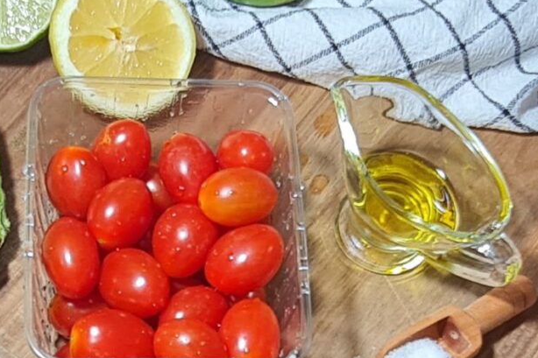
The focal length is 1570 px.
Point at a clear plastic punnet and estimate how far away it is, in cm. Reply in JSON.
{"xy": [167, 119], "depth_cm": 61.9}
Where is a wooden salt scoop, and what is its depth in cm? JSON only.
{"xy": [460, 330], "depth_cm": 59.8}
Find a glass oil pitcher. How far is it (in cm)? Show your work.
Location: (418, 186)
Endpoints: (343, 80), (493, 285)
Span in the image = √((493 - 343)² + (285 - 80)²) = 254 px
Physical span ≈ 10.0 cm
Distance from the camera = focal length × physical span / span in the image = 1570 × 10.0 / 254 = 61.8 cm
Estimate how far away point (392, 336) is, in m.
0.610
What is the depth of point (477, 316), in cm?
59.9
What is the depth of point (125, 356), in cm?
56.1
